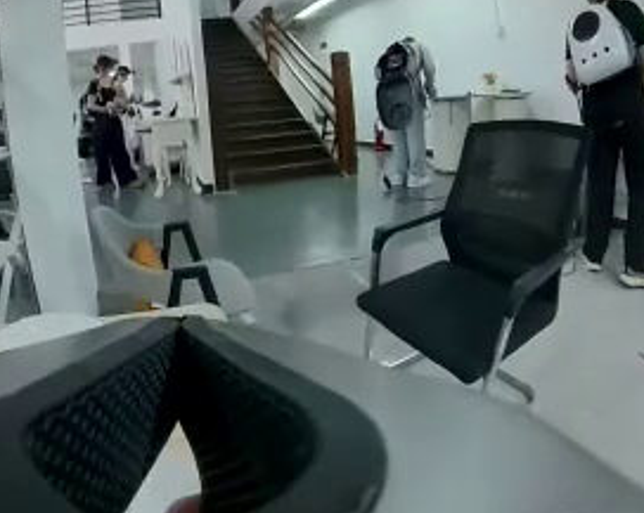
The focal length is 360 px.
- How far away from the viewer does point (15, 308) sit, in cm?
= 118
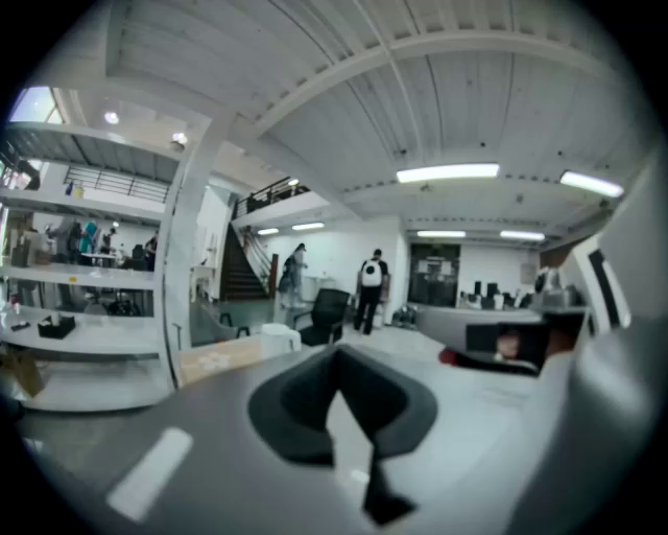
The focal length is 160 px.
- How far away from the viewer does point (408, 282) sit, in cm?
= 568
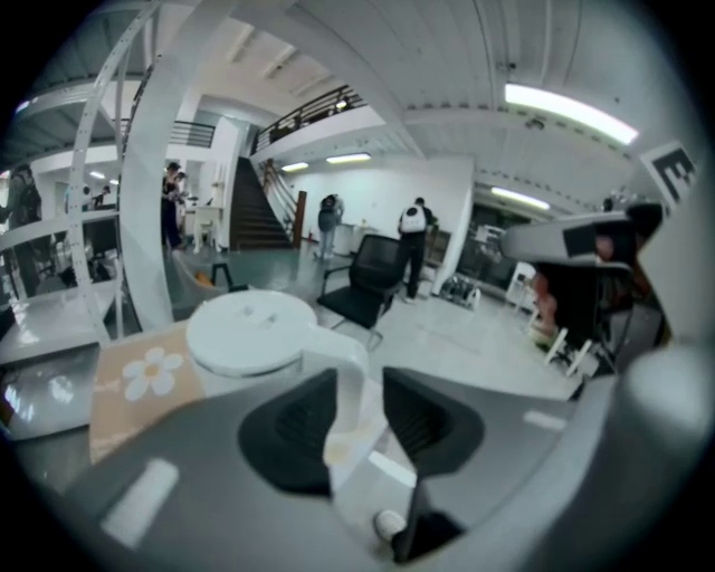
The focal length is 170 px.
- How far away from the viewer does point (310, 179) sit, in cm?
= 442
